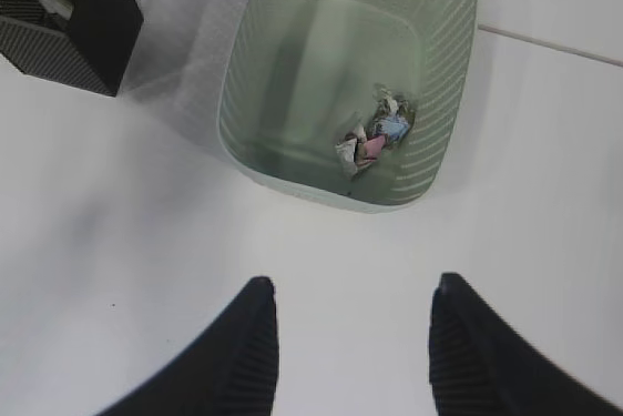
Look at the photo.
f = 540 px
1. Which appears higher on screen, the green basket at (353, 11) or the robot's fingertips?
The green basket at (353, 11).
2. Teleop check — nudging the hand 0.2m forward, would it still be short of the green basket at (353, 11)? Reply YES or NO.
YES.
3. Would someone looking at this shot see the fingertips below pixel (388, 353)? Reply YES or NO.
NO.
